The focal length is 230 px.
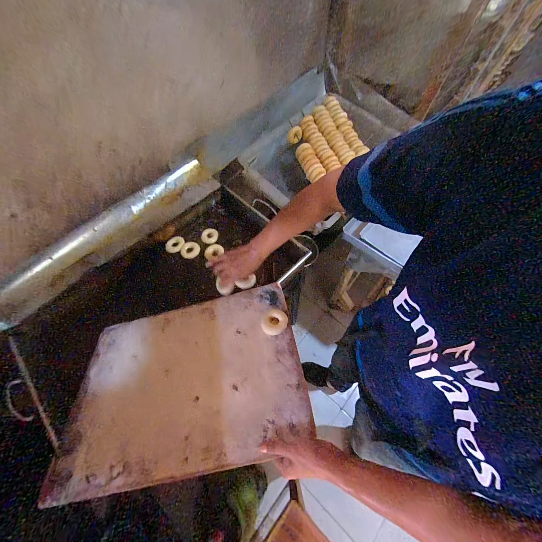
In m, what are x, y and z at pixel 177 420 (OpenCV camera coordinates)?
(-0.218, 0.348, 0.543)

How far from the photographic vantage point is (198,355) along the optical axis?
2.085ft

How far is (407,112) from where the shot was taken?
3.582 feet

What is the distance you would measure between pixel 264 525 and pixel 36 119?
58.80 inches

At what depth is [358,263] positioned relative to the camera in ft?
3.390

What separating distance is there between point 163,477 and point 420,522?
45.4 centimetres

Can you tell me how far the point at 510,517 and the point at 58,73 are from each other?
1.160 m

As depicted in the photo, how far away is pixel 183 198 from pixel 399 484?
100.8 cm

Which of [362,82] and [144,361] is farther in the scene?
[362,82]

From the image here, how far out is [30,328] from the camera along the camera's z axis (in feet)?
2.325

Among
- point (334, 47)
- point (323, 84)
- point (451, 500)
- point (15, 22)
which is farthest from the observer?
point (323, 84)

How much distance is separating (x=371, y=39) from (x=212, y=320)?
120.2 centimetres

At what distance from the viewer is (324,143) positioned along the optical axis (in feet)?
3.398

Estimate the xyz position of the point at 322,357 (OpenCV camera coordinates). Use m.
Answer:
(0.326, 0.545, 1.467)

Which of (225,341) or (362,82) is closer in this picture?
(225,341)

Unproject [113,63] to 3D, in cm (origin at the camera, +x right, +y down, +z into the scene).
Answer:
(-38.7, -50.7, 57.2)

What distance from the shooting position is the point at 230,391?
0.558 metres

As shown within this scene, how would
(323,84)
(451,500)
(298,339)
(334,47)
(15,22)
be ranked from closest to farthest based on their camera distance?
(451,500)
(15,22)
(334,47)
(323,84)
(298,339)

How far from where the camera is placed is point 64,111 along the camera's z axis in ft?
2.038

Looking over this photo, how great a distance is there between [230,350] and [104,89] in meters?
0.775

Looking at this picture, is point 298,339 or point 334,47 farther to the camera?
point 298,339

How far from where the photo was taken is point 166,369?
2.064 feet

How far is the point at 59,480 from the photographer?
49.7 cm
